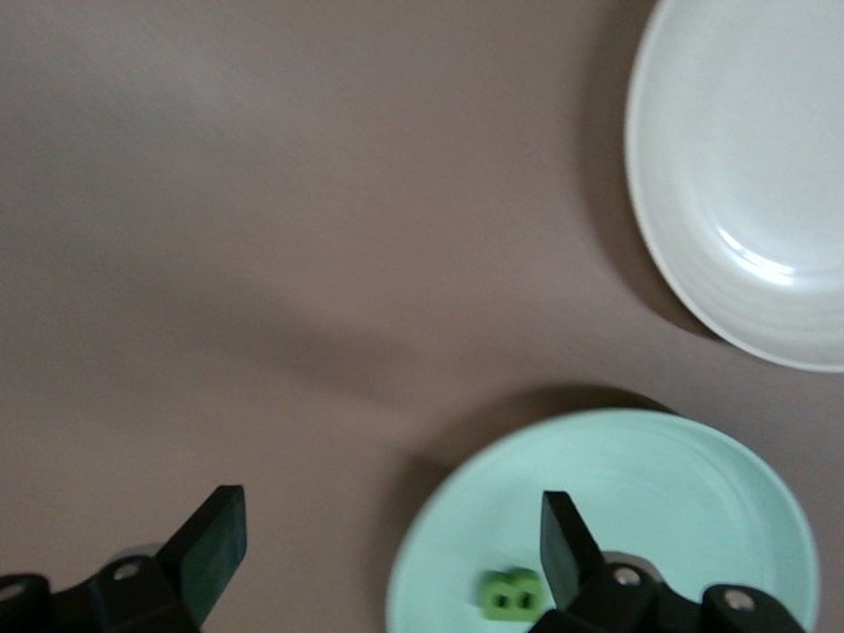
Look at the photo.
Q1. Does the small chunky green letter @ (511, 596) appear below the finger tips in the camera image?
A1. Yes.

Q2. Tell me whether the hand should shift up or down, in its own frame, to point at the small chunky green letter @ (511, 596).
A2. Down.

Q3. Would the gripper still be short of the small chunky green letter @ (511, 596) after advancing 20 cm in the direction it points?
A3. No.

